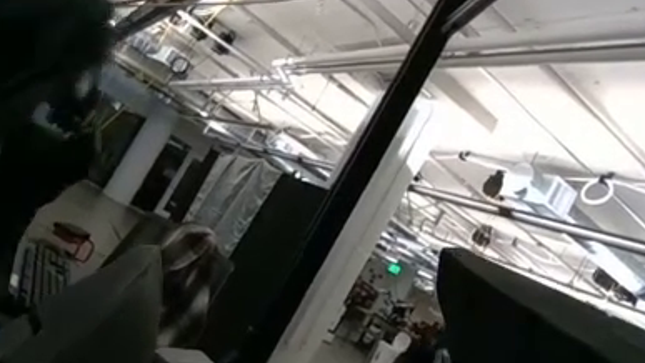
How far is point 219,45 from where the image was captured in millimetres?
5154

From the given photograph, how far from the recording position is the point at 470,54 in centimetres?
357.0

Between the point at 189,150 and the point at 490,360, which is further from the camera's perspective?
the point at 189,150

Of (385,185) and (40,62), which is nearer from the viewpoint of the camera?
(40,62)

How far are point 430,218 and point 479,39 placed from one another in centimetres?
243.6

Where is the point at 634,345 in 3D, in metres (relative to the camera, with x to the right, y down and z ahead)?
(0.038, 0.020, 0.071)

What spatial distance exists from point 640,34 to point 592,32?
247 mm

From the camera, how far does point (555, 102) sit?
12.762 feet

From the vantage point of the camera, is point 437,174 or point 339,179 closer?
point 339,179

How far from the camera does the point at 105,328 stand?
7.1 centimetres

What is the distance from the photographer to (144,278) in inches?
3.42

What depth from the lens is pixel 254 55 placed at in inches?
203.04

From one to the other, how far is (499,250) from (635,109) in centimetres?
229.7

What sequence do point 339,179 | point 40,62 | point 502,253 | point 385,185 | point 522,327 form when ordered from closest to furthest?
point 522,327, point 40,62, point 339,179, point 385,185, point 502,253

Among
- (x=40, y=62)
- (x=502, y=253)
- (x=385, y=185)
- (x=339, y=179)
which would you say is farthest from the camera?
(x=502, y=253)

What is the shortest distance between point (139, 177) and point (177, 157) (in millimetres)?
411

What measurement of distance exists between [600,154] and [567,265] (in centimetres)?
153.7

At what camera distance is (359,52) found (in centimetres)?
422.0

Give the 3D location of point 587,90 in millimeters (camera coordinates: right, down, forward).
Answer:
(1646, -573, 3607)

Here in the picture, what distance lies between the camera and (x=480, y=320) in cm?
9.4

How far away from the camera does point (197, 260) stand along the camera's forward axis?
1.96 meters

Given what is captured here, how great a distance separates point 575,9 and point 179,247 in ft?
7.80

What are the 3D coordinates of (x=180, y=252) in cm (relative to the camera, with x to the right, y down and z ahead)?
(-52.7, 26.2, 195.3)
